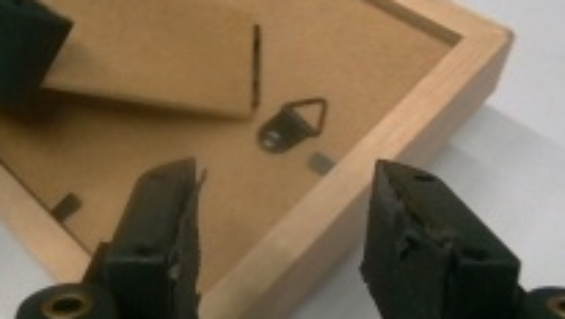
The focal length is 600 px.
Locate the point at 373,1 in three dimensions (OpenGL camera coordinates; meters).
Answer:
(0.024, 0.043, -0.168)

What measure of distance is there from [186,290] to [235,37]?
0.303ft

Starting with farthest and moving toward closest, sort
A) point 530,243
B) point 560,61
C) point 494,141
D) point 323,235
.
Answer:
point 560,61
point 494,141
point 530,243
point 323,235

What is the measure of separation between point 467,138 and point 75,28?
0.113 m

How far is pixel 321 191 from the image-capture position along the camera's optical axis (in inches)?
5.20

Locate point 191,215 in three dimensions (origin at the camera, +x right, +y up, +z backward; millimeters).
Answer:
(-14, -8, -88)

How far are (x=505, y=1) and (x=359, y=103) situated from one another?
101 mm

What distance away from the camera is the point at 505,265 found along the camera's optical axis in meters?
0.072

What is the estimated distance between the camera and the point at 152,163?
14.0 cm

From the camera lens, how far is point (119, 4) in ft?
0.482

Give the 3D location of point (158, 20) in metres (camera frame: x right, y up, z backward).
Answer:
(-0.031, 0.035, -0.150)

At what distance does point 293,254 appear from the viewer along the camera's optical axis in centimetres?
12.4

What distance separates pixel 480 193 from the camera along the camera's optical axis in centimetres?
16.9

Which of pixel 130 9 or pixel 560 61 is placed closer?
pixel 130 9

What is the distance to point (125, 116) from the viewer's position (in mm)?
147

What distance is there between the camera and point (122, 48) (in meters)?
0.140

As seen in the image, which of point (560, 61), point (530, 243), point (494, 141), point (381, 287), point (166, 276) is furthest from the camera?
point (560, 61)

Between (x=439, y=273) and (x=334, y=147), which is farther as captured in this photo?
(x=334, y=147)

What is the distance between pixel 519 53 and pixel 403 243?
14.1 centimetres

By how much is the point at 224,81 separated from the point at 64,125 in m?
0.041

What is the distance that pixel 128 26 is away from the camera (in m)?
0.144

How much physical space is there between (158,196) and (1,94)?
0.175ft

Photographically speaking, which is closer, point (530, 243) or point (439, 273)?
point (439, 273)
